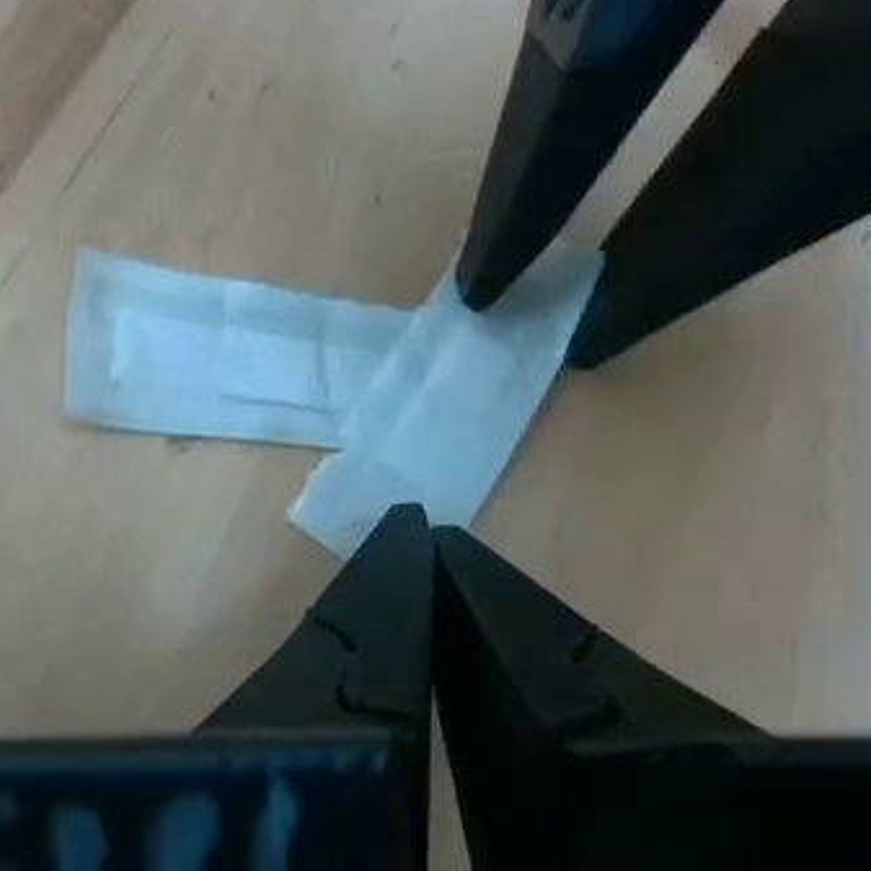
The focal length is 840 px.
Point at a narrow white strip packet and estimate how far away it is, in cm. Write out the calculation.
Location: (440, 417)
Edge pixels: (389, 354), (520, 437)
Span in pixels = sqrt((520 - 389)^2 + (437 - 354)^2) = 155 px
Actual span ≈ 2.3 cm
Depth = focal length * actual span / span in pixels = 840 * 2.3 / 155 = 12.5 cm
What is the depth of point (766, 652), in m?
0.127
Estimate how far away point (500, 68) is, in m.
0.143
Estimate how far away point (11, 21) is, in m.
0.113
